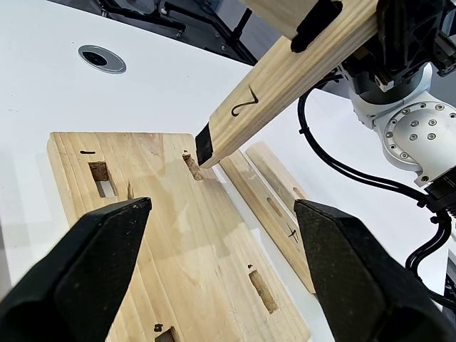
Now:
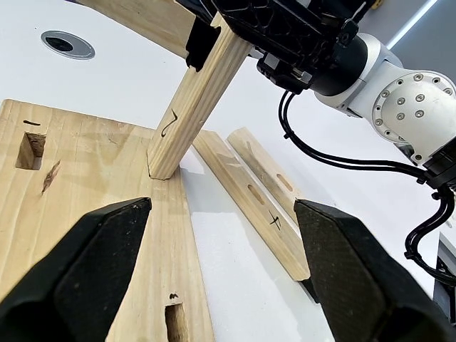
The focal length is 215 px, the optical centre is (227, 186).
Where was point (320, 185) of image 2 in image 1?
[333, 198]
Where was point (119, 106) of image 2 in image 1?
[149, 120]
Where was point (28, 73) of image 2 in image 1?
[69, 88]
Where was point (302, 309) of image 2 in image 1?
[317, 321]
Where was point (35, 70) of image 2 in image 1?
[75, 85]
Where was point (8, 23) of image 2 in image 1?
[46, 37]
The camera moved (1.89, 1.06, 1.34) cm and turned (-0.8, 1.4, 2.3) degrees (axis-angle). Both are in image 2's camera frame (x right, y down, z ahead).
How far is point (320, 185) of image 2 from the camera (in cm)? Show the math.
Match in image 1: (333, 198)
Lens distortion: small
With the camera's turn undone = (333, 198) rotated by (0.8, -1.4, -2.3) degrees = (327, 191)
Shift in x = 327 - 320 = 7 px, too small to triangulate
Depth ≈ 38.3 cm
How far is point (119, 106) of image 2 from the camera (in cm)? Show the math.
Match in image 1: (149, 120)
Lens distortion: small
With the camera's turn undone = (149, 120) rotated by (0.8, -1.4, -2.3) degrees = (140, 119)
Shift in x = 140 - 119 = 21 px
Pixels from centre = 140 - 227 = -87 px
Depth = (focal length × move right - pixels from centre × move ahead) / shift = (215 × 1.89 - (-87) × 1.34) / 21 = (406.35 - (-116.58)) / 21 = 522.93 / 21 = 24.9 cm
